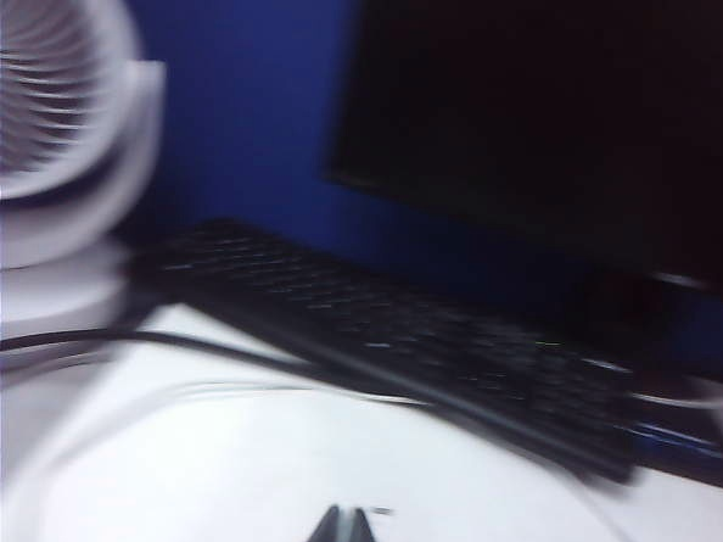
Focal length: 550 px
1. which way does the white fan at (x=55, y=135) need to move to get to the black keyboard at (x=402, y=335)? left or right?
Right
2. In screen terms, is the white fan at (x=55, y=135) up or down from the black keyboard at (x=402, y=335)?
Up
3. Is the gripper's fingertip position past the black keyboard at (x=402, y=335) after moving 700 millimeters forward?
Yes
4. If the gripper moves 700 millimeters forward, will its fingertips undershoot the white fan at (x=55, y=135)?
No
